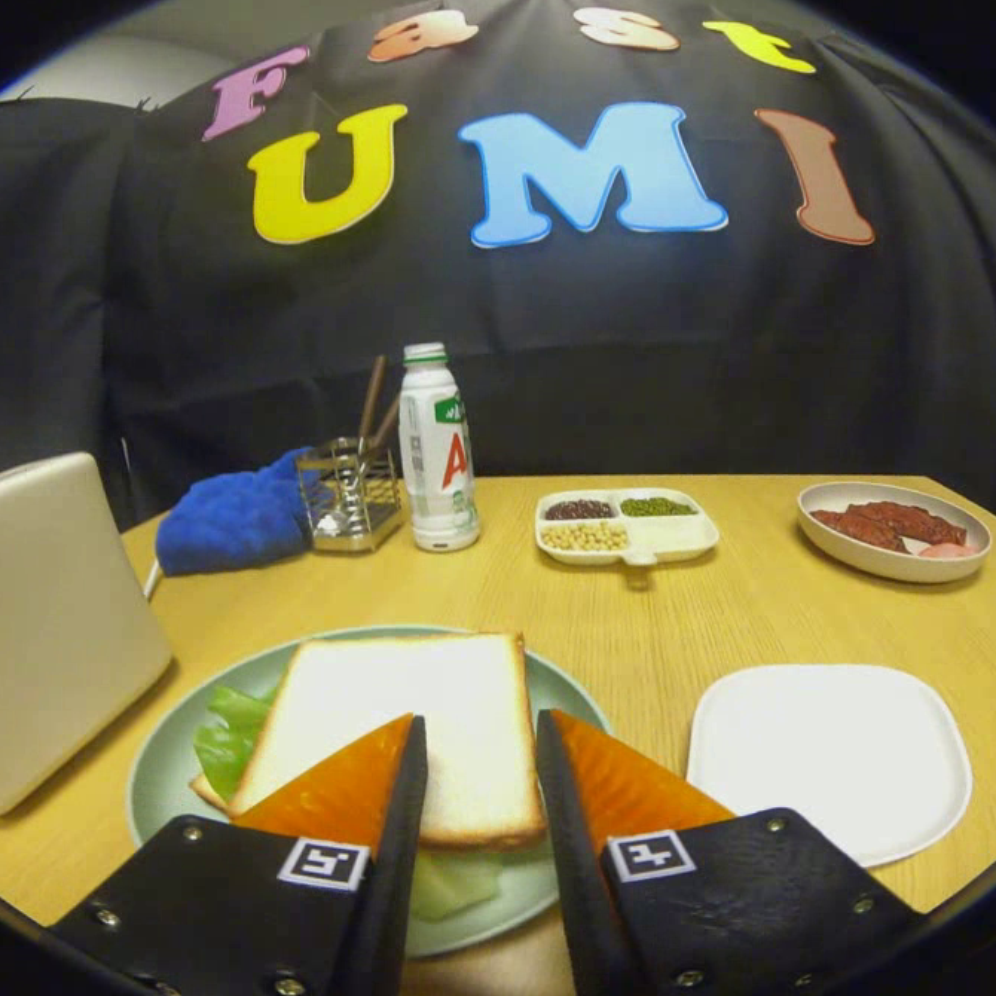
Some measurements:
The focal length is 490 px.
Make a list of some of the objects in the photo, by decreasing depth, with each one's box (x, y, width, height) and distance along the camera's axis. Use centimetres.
- metal utensil holder: [296, 437, 108, 115]; 46.4 cm
- blue cloth: [156, 447, 153, 128]; 42.4 cm
- white bottle: [398, 343, 82, 209]; 41.4 cm
- white divided tray: [535, 488, 184, 78]; 39.6 cm
- sandwich: [192, 633, 354, 217]; 16.7 cm

